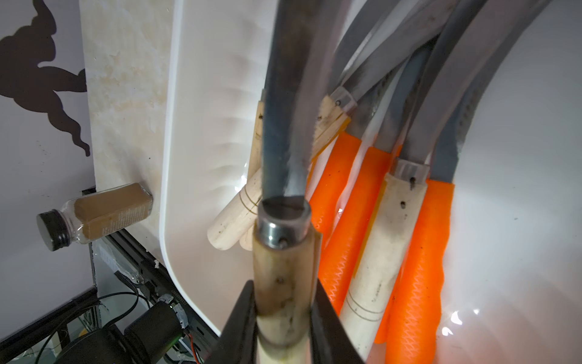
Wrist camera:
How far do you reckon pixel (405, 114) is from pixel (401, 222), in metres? around 0.061 m
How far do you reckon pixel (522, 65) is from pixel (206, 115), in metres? around 0.183 m
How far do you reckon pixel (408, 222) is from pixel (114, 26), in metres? around 0.379 m
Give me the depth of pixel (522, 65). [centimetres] around 10.2 cm
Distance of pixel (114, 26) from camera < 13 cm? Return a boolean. false
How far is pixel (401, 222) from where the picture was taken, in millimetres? around 113 mm
